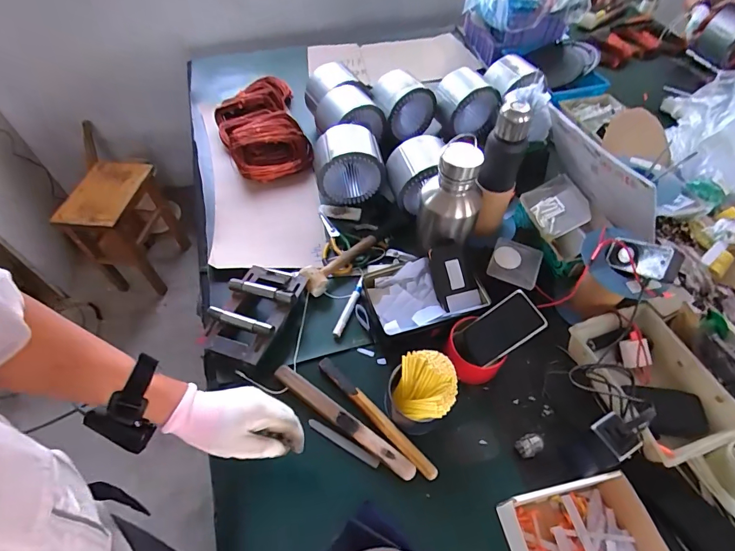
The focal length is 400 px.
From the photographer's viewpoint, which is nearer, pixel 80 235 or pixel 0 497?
pixel 0 497

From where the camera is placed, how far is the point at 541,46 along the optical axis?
4.303 ft

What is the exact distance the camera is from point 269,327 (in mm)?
707

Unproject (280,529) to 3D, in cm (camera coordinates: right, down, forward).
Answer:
(-12.8, 37.3, 58.9)

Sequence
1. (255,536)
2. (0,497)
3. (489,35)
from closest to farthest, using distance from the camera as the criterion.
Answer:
(0,497)
(255,536)
(489,35)

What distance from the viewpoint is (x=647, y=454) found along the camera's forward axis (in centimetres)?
62.5

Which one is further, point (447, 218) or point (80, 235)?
point (80, 235)

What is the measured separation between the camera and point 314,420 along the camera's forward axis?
668mm

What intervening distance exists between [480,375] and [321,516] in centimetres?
33.3

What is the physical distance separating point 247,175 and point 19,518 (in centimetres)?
86.6

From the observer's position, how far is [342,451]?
643 mm

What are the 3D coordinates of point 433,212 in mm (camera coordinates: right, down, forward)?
(130, -125, 793)

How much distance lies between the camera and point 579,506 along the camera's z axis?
59.8 cm

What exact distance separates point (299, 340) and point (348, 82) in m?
0.649

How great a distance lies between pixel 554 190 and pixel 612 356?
0.370 metres

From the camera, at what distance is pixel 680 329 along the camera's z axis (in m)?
0.753

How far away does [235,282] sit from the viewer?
0.778 m

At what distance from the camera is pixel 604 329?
751 mm

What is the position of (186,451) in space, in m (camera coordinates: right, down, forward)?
(-0.600, 0.582, 1.328)

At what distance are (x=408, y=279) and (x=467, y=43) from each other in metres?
1.145

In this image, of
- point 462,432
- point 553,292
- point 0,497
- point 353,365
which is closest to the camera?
point 0,497

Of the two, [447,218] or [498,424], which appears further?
[447,218]

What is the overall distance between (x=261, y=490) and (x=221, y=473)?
0.066 metres
